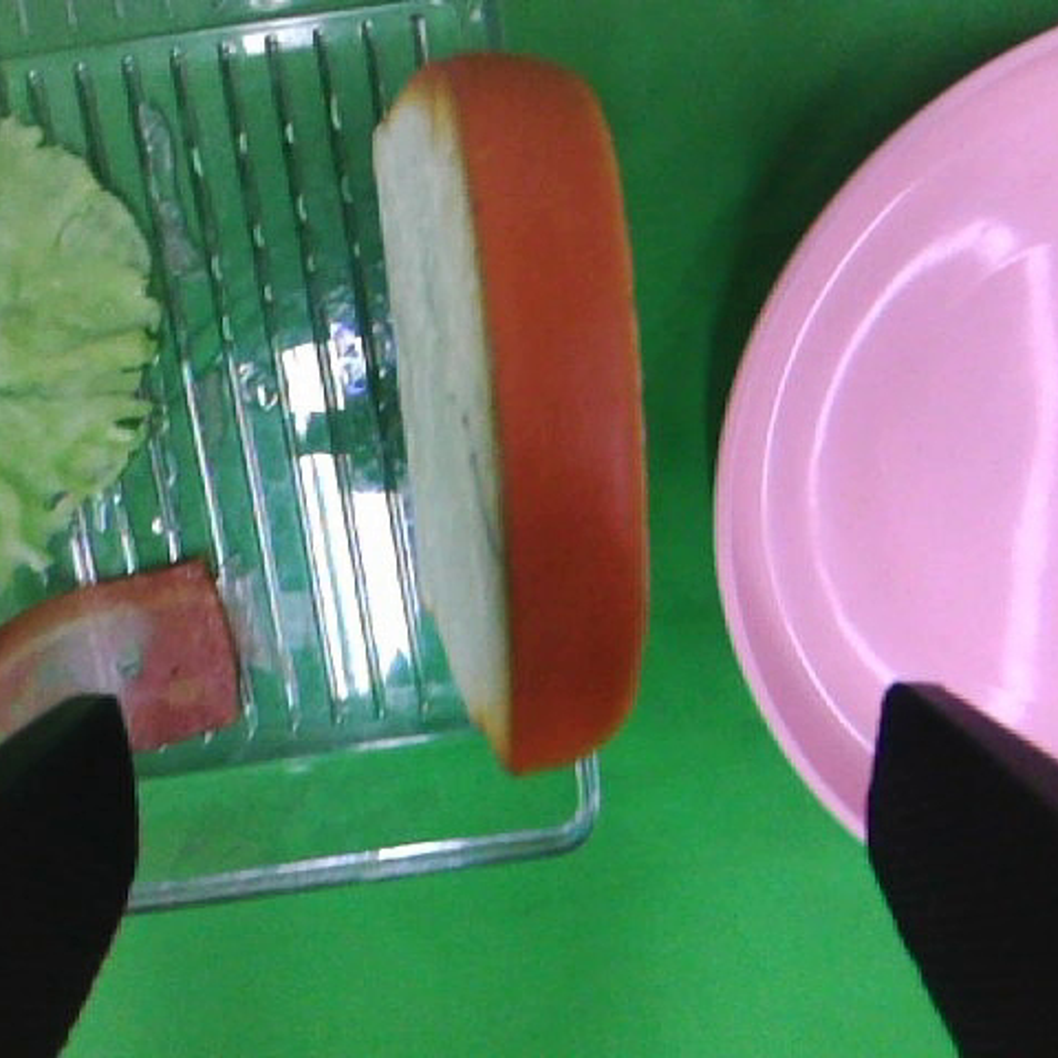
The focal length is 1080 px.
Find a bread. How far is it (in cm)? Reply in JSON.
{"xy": [527, 395], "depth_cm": 12.5}
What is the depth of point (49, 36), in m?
0.247
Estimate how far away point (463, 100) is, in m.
0.133
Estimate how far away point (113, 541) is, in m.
0.266
